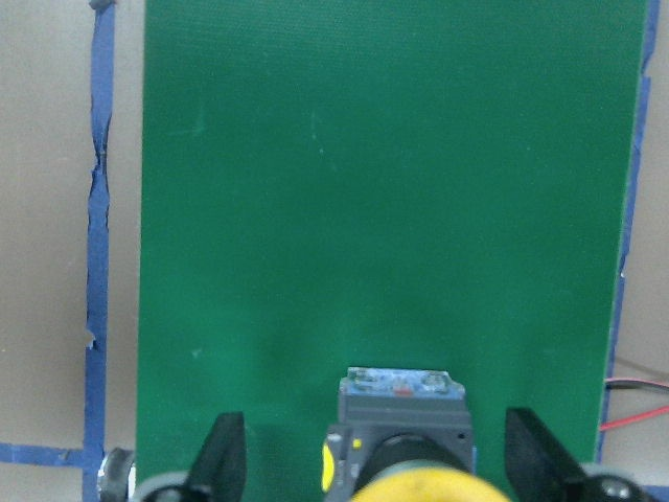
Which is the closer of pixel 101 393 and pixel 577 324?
pixel 577 324

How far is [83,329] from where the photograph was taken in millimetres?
229

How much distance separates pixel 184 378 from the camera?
15.5 cm

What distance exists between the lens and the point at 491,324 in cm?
15.2

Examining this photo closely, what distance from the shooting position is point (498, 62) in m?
0.145

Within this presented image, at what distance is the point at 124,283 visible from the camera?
8.94 inches

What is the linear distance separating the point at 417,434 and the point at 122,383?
6.29 inches

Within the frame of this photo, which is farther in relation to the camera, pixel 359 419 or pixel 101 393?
pixel 101 393

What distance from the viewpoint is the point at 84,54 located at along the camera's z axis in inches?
8.53

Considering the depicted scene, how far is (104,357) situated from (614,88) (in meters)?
0.234

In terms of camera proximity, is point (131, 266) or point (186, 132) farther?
point (131, 266)

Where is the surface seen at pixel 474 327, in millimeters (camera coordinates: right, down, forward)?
(43, 24, 153)

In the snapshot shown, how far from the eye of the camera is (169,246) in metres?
0.151

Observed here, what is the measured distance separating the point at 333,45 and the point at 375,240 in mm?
59

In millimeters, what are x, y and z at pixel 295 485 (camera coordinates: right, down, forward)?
(-14, 77, 159)

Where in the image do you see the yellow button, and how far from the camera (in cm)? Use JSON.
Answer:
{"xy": [429, 486], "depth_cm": 10.7}

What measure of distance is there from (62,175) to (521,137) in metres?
0.196

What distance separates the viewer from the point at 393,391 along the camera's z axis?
0.143 metres
